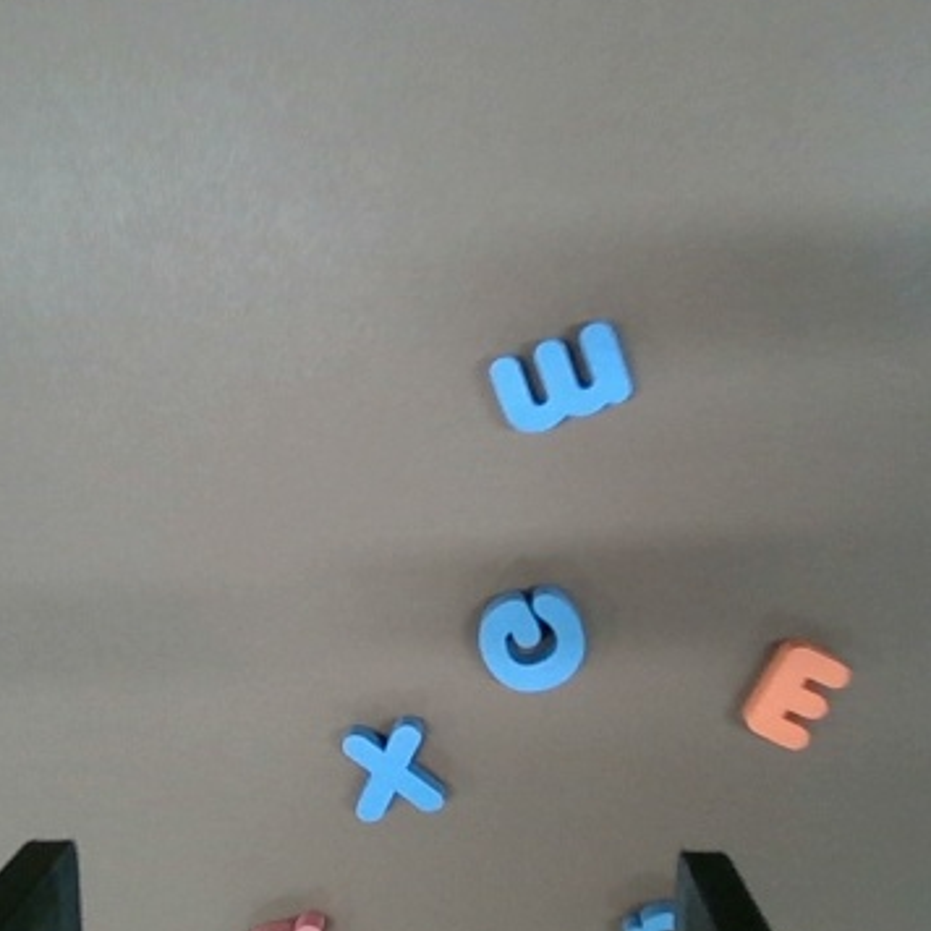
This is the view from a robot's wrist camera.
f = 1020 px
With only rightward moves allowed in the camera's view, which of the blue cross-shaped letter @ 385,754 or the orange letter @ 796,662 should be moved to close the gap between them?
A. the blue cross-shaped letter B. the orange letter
A

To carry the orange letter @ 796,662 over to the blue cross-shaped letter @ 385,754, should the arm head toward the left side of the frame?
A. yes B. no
A

